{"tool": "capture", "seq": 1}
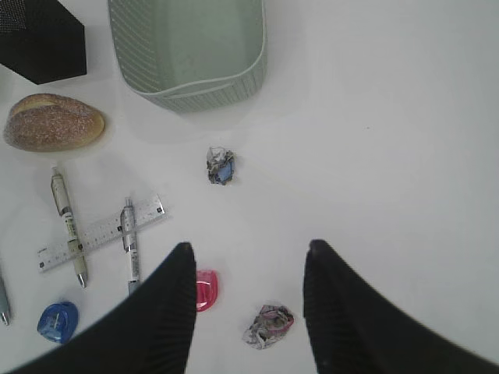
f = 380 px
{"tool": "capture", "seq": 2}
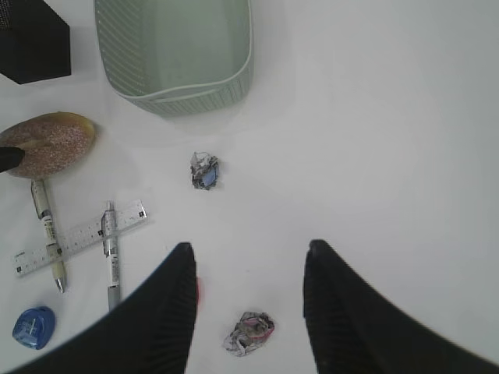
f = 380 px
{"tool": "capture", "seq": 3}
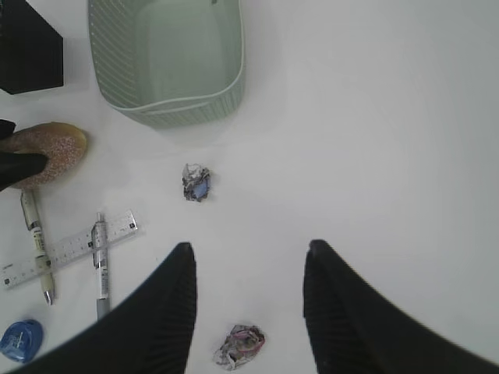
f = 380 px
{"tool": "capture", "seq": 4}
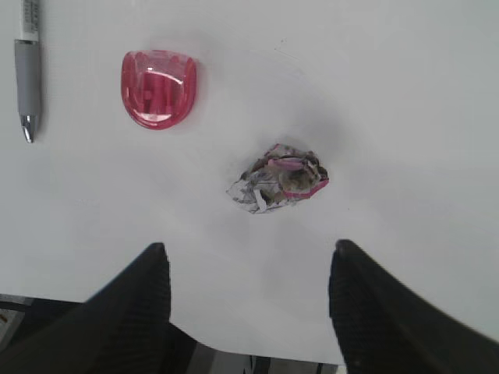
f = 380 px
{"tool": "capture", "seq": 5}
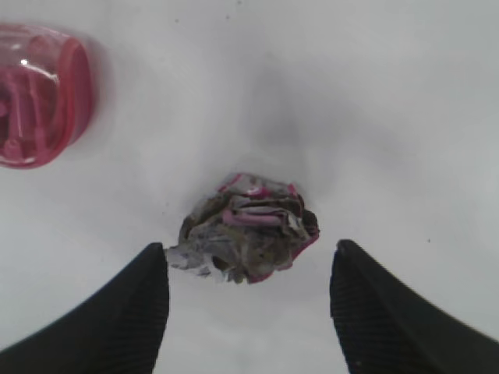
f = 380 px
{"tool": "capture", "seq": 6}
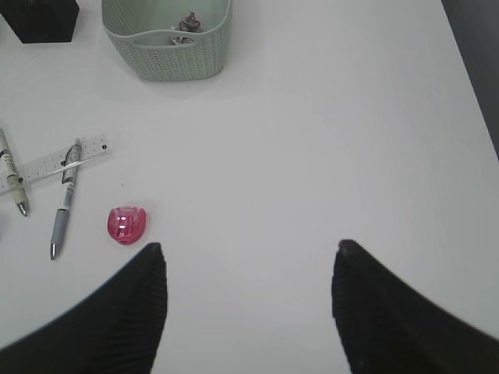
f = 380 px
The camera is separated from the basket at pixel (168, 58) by 46.4 cm.
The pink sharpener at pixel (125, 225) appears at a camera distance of 41.1 cm.
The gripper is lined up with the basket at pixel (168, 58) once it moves 8.7 cm left and 0.7 cm up.
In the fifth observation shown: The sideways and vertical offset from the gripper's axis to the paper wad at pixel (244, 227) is 0.1 cm left and 0.6 cm up.
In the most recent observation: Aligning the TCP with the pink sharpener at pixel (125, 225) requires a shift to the left.
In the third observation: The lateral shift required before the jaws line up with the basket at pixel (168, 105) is 7.1 cm left.
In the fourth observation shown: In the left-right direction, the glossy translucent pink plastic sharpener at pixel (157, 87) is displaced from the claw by 4.4 cm left.
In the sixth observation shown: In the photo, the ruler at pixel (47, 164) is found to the left of the gripper.
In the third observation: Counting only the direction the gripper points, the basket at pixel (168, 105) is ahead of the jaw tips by 26.6 cm.
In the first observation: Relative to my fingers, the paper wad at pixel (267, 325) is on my right.
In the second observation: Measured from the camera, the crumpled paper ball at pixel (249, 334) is 37.6 cm away.
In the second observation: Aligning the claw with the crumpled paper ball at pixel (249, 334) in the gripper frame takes 0.5 cm right and 22.7 cm down.
